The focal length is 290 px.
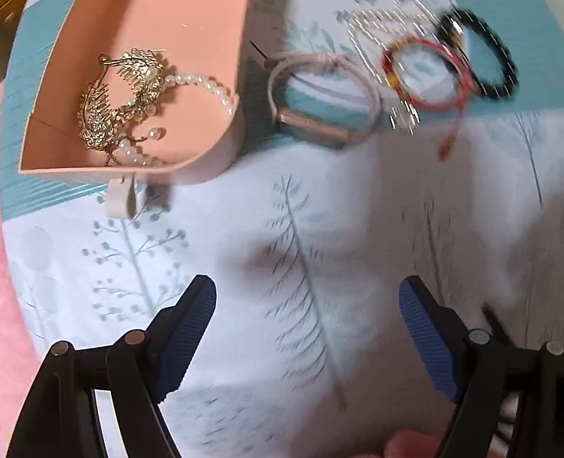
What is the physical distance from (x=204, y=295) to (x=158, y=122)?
4.53 inches

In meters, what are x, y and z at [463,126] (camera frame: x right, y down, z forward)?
(0.132, -0.073, 0.171)

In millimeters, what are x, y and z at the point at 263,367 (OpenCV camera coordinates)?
(-13, 89, 170)

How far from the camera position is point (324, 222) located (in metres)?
0.168

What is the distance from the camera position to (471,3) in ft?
0.552

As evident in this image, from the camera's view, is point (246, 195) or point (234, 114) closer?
point (234, 114)

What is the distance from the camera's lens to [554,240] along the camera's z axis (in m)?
0.180

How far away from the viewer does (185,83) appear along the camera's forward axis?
0.160 metres

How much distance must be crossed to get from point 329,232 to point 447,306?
103 millimetres

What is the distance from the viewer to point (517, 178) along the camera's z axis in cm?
17.5

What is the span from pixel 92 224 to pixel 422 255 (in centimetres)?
21.7

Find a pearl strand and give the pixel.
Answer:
(207,83)

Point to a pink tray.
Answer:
[58, 42]

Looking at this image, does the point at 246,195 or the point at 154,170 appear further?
the point at 246,195

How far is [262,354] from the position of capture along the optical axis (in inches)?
6.69

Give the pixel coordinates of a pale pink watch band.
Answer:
(321, 104)

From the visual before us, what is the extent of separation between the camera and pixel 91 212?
16.1 centimetres

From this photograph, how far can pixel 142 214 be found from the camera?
163 millimetres

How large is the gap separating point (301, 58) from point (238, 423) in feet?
0.833

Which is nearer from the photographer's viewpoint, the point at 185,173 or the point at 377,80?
the point at 185,173

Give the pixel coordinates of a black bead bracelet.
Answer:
(480,52)

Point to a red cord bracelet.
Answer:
(424,75)
